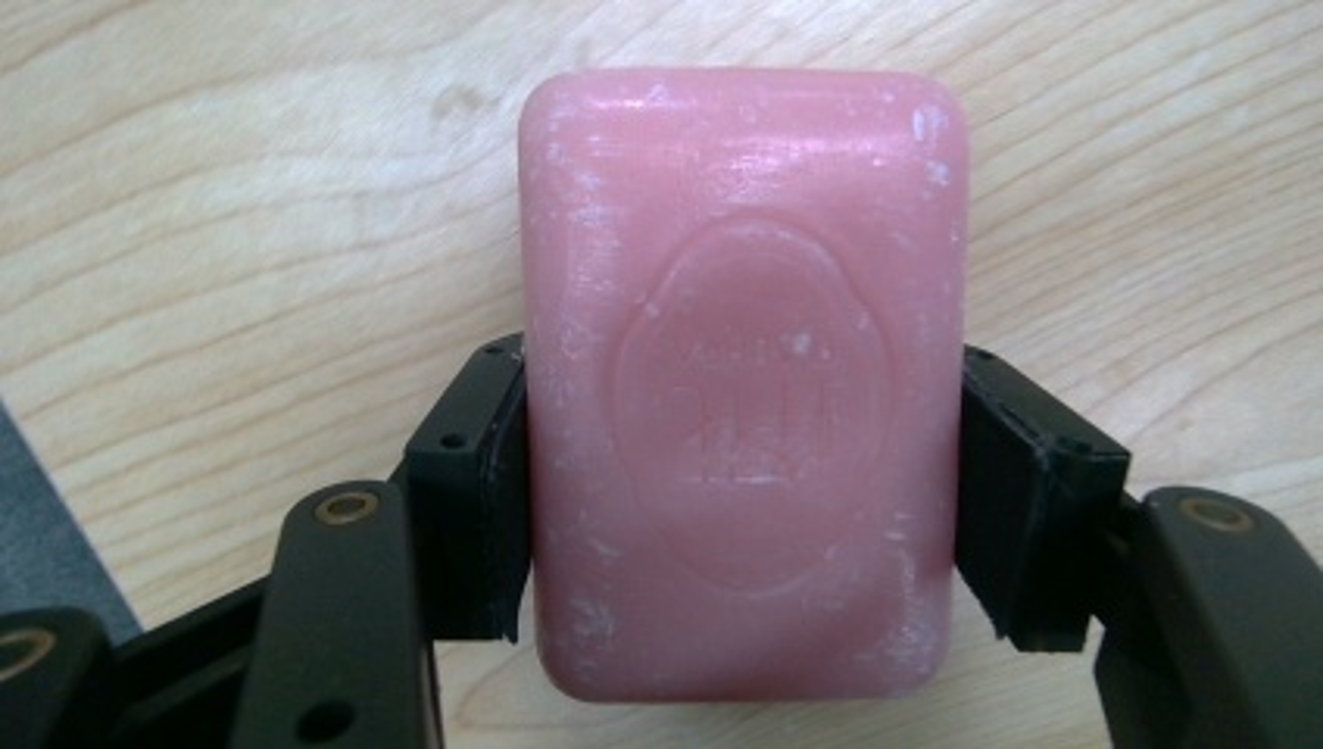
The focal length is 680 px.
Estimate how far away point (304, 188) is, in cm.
10.8
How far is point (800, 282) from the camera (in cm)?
6.6
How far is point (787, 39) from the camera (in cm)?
10.3
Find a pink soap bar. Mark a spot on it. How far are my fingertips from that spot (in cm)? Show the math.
Where the fingertips would meet: pixel (722, 386), depth ≈ 11.2 cm
Pink soap bar: pixel (747, 198), depth ≈ 6.5 cm
Forward = object depth - fingertip depth = 6.5 - 11.2 = -4.7 cm
Right of the fingertips ≈ -0.2 cm
Down from the fingertips ≈ -1.9 cm
Total distance = sqrt(forward^2 + right^2 + down^2) = sqrt((-4.7)^2 + (-0.2)^2 + (-1.9)^2) = 5.1 cm
